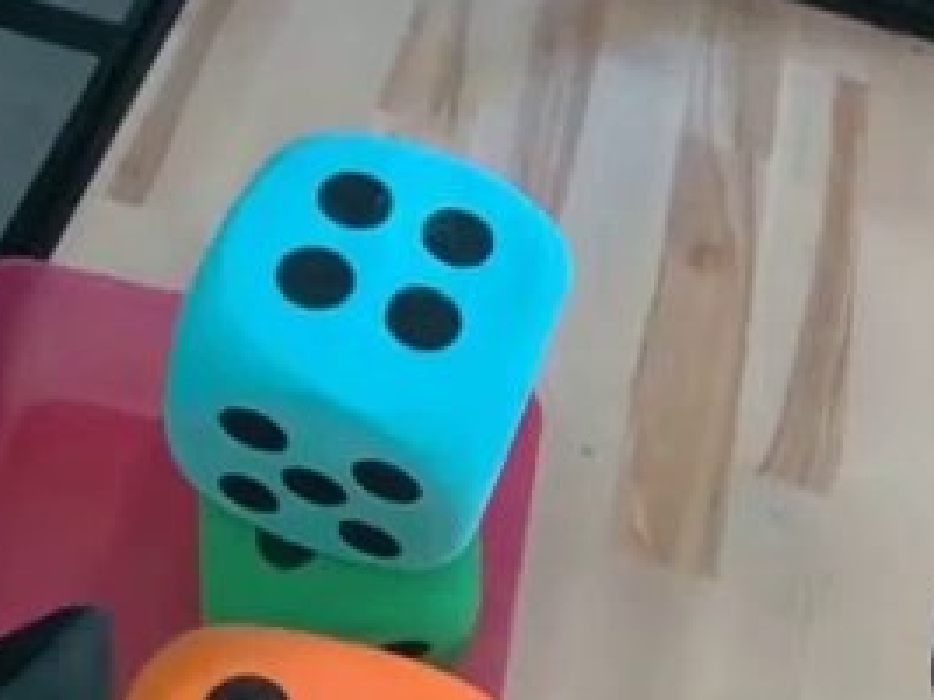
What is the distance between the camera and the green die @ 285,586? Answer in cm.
30.5 centimetres
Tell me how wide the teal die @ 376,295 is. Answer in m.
0.077 metres
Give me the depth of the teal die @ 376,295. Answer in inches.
10.0 inches
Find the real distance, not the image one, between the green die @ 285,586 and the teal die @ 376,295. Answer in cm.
9.1 centimetres
